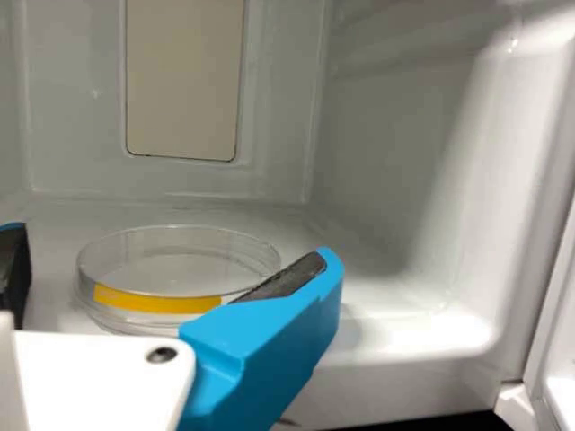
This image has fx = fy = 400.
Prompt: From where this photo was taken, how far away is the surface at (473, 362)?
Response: approx. 14.2 cm

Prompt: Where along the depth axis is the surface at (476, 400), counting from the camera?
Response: approx. 14.8 cm

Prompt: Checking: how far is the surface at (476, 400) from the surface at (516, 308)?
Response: approx. 3.7 cm

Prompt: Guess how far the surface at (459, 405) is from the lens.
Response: approx. 14.7 cm

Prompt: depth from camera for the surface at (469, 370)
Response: approx. 14.3 cm

